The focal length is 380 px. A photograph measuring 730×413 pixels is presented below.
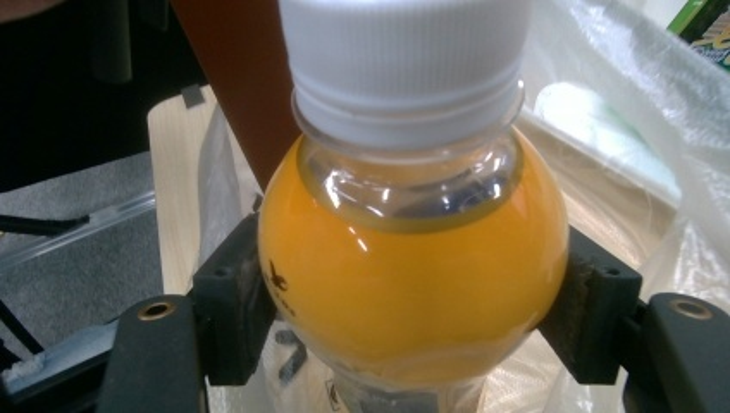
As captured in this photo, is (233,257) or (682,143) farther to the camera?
(682,143)

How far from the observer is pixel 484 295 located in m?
0.061

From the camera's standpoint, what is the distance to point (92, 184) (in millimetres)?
1374

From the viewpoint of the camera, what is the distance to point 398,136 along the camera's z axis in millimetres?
54

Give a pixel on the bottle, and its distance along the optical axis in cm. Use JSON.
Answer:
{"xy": [414, 250], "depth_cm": 5.9}

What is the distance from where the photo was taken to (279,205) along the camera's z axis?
0.070 meters

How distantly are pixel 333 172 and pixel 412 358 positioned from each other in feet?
0.113

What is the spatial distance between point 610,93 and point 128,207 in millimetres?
1406

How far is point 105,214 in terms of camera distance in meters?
1.271

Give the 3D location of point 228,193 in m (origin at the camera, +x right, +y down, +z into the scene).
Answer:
(-0.109, -0.010, 0.298)

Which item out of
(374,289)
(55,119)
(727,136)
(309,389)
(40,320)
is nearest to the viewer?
(374,289)

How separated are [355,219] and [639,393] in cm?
6.1

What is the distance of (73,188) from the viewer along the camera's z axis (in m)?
1.376

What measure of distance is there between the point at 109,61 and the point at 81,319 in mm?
1059

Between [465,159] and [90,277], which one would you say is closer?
[465,159]

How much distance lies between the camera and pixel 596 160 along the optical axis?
264mm

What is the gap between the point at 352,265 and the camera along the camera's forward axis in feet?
0.200

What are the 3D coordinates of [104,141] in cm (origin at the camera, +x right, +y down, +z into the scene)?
(-90.2, -22.5, 129.0)
